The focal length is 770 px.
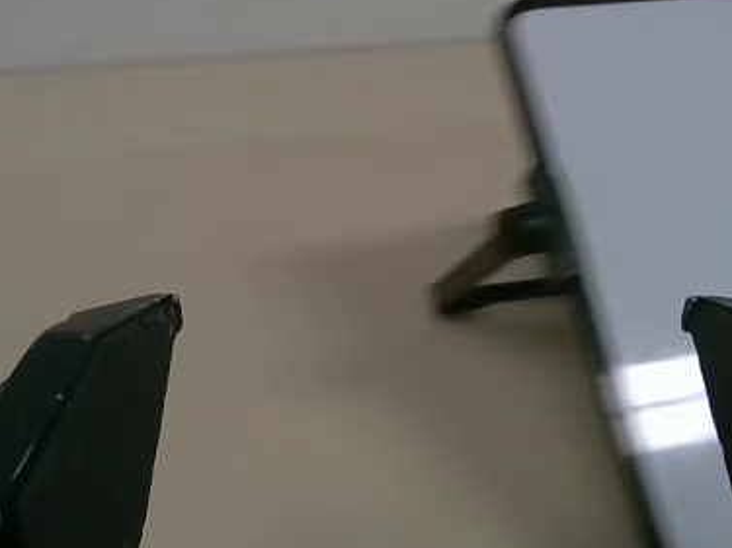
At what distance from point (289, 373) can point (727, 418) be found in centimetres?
20.0

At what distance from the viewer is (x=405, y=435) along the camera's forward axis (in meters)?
0.27

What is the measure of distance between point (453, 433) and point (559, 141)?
113 millimetres

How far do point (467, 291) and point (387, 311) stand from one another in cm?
3.5

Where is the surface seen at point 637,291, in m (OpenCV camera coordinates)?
(0.072, 0.005, 0.204)

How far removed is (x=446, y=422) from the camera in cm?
27.6

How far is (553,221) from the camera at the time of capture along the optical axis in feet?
0.67

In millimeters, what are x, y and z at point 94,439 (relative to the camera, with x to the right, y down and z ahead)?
(-25, 16, 73)

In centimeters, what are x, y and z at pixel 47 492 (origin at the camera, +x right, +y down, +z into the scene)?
(-2.6, 1.8, 6.4)

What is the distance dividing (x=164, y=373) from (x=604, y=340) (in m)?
0.13

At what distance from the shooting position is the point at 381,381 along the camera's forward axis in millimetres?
281

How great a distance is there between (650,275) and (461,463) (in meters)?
0.10

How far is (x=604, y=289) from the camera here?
0.668 feet

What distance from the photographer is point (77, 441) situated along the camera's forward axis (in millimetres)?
69

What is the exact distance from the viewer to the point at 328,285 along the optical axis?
0.30 meters

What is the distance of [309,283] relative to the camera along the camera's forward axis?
0.30m

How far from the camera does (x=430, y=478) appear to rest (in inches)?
10.47
